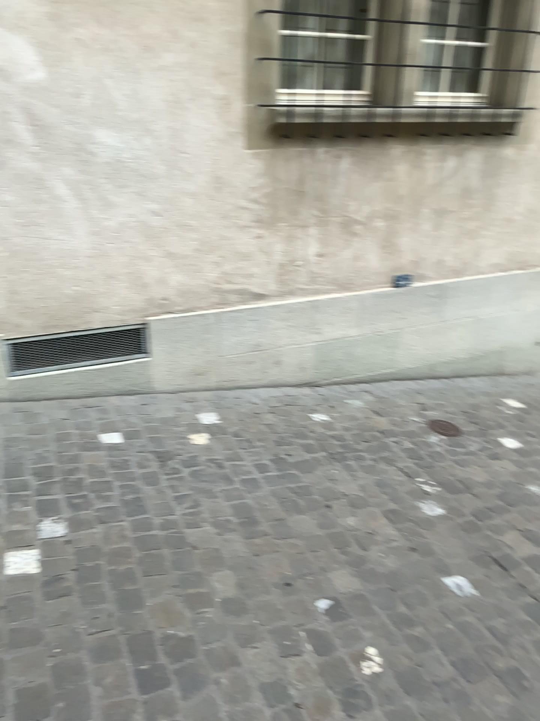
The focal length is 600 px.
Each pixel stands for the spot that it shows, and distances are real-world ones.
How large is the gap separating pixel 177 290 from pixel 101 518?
1256mm

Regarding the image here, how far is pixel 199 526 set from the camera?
2.28 meters

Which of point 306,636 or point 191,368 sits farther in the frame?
point 191,368

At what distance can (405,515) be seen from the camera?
2543 millimetres

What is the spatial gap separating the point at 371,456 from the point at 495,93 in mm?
2295

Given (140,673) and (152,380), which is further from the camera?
(152,380)

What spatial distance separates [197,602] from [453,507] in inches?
50.6

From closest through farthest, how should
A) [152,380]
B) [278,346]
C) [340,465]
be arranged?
[340,465] → [152,380] → [278,346]

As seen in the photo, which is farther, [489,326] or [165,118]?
[489,326]

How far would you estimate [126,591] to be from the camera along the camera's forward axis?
193cm

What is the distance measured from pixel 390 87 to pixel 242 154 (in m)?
1.02

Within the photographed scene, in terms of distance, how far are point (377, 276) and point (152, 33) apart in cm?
167

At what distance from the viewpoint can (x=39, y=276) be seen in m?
2.76

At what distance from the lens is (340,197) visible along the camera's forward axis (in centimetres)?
320

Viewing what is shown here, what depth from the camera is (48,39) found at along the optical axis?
241 centimetres

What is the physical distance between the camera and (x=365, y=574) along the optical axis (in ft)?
7.17

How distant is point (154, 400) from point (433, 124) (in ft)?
6.78

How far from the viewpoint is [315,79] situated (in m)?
3.15

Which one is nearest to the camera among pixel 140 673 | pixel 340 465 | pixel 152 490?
pixel 140 673

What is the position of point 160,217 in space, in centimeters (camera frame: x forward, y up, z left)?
(287, 65, 52)

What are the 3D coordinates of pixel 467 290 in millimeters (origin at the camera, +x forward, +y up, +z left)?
(3705, 389, -1232)

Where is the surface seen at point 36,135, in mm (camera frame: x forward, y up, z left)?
(2525, 921, 985)

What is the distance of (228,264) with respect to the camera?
10.2ft
